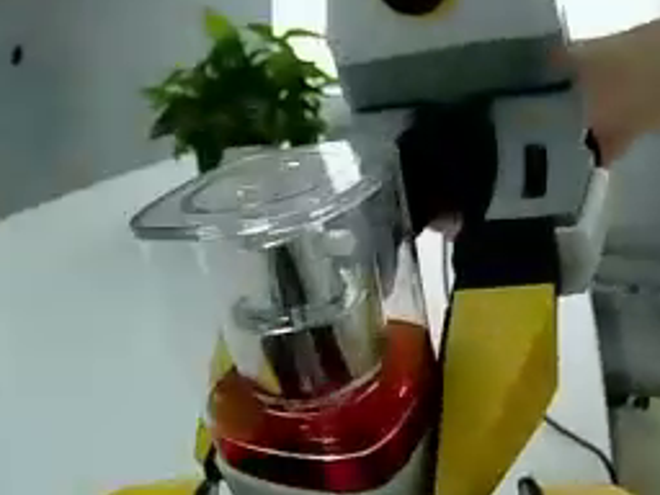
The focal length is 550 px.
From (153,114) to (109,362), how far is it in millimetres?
2283

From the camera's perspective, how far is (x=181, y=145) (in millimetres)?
944

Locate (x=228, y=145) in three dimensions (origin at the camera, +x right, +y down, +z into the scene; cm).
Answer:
(-17.5, -17.4, 91.7)

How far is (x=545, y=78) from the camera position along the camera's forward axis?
15.1cm

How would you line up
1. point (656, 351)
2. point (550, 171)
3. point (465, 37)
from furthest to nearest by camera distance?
point (656, 351)
point (465, 37)
point (550, 171)

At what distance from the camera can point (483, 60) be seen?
0.497ft

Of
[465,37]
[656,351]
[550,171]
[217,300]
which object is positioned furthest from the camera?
[656,351]

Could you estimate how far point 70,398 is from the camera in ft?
1.481

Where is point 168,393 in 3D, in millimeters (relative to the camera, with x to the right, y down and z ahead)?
(-145, 131, 465)

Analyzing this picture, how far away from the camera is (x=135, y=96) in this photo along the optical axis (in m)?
2.558

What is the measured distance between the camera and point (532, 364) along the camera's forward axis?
0.299 feet

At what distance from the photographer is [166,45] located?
2430mm

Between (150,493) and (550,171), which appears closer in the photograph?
(150,493)

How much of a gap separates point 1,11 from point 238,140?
2.776 meters

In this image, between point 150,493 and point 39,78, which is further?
point 39,78

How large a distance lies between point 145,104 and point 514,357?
2.742m

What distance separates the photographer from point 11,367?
49.9 centimetres

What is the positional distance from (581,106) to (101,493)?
0.376m

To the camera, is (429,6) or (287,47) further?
(287,47)

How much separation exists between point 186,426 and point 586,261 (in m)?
0.380

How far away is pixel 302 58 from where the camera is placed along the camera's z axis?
100.6cm

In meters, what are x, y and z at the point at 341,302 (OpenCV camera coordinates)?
(0.002, 0.008, 0.079)
